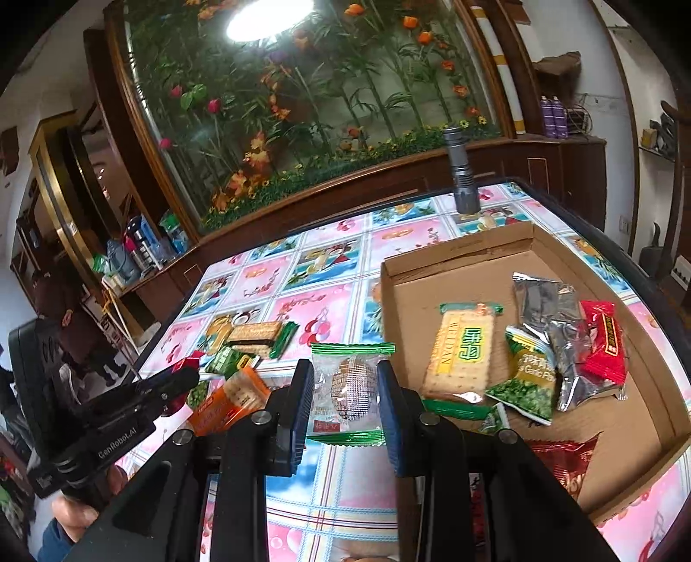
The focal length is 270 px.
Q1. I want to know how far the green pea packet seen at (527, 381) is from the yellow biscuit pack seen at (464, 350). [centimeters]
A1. 5.6

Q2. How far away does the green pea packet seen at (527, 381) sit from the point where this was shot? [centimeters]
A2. 13.8

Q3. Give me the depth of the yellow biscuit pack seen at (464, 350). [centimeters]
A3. 18.3

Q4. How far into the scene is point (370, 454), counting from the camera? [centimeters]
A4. 17.1

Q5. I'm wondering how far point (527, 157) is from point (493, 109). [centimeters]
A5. 29.1

